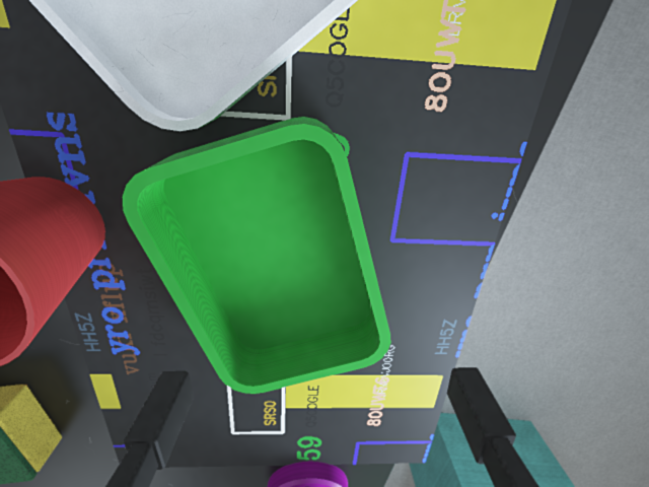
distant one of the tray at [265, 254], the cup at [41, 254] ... The tray
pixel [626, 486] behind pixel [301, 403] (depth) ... 1303 millimetres
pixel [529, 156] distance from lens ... 222 millimetres
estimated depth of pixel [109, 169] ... 210 millimetres
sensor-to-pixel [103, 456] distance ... 330 millimetres
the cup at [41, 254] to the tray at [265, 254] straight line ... 123 millimetres
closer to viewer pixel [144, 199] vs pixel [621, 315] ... Pixel [144, 199]
